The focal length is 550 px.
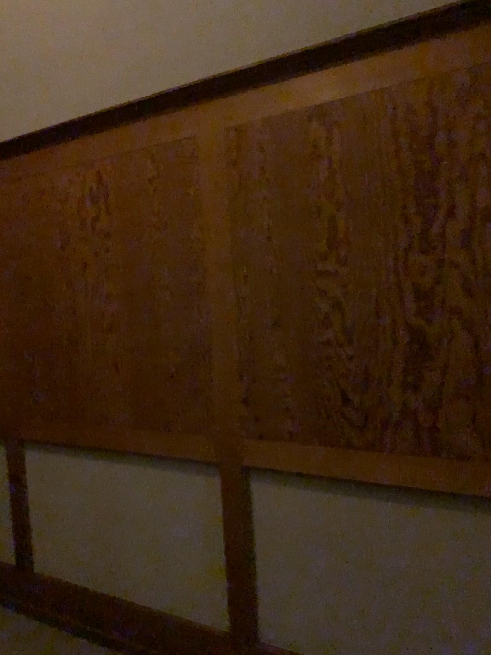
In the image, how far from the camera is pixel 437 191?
1574 millimetres

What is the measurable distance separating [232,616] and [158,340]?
42.8 inches

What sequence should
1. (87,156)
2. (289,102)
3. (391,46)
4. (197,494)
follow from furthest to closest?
1. (87,156)
2. (197,494)
3. (289,102)
4. (391,46)

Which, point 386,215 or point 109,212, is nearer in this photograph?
point 386,215

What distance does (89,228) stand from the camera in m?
2.31

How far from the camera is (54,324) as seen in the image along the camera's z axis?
2469 mm

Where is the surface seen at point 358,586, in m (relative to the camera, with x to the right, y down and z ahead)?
(0.38, 0.88, 1.82)

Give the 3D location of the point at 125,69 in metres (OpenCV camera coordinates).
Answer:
(-0.48, -1.00, 2.19)

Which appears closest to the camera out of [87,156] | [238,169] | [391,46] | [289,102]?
[391,46]

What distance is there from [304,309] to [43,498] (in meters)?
1.68

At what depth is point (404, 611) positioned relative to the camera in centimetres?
174

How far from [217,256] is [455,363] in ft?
2.92

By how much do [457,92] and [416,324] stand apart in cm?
66

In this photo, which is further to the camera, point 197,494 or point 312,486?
point 197,494

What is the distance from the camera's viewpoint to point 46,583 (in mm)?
2629

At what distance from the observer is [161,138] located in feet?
6.87

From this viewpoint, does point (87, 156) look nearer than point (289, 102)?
No

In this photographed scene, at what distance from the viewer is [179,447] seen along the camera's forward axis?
7.06 ft

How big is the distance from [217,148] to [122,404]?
1098mm

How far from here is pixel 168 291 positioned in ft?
6.93

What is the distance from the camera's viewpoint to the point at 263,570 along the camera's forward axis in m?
2.01

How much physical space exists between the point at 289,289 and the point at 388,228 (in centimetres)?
39

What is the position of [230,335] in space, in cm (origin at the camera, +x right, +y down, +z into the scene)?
(-5, 5, 199)
